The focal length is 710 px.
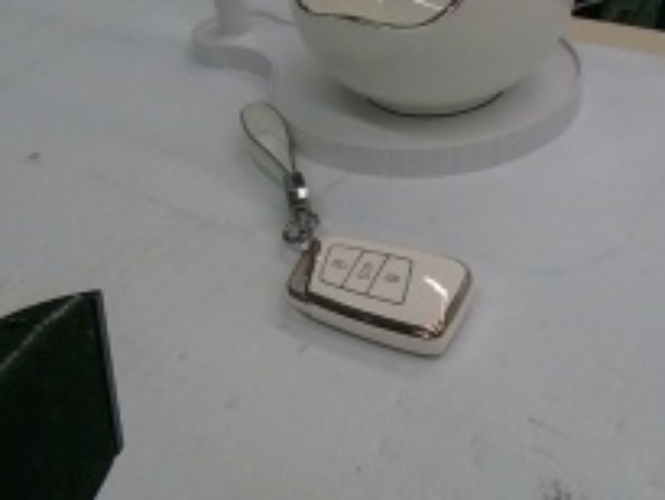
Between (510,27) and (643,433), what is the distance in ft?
0.574

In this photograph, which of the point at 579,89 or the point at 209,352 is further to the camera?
the point at 579,89

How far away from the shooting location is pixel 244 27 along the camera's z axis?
457 mm

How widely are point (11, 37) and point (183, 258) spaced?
0.339m

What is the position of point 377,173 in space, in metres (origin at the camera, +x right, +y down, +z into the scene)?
(0.022, -0.035, 0.331)

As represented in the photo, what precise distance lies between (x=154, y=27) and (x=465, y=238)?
335mm

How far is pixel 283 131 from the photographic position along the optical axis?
346mm

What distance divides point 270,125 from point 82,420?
27.9 cm

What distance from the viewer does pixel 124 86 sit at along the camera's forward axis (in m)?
0.446

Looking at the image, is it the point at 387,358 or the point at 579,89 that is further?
the point at 579,89

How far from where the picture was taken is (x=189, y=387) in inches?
9.51

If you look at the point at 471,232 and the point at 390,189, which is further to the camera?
the point at 390,189

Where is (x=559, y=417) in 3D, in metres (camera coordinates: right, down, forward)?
(0.070, 0.052, 0.212)

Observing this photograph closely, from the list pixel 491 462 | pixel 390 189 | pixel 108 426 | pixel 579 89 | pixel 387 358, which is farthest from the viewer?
pixel 579 89

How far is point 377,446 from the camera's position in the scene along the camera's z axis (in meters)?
0.213

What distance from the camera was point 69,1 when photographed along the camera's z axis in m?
0.594

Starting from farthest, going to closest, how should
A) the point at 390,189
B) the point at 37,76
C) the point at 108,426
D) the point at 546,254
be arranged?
1. the point at 37,76
2. the point at 390,189
3. the point at 546,254
4. the point at 108,426

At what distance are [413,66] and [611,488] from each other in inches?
7.46

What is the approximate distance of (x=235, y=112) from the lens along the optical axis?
0.400 meters

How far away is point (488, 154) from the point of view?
1.058 feet

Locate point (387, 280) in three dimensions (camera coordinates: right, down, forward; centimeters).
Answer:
(2.0, 1.1, 24.7)

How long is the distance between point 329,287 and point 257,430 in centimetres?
5.7

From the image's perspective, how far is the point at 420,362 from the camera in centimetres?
23.8
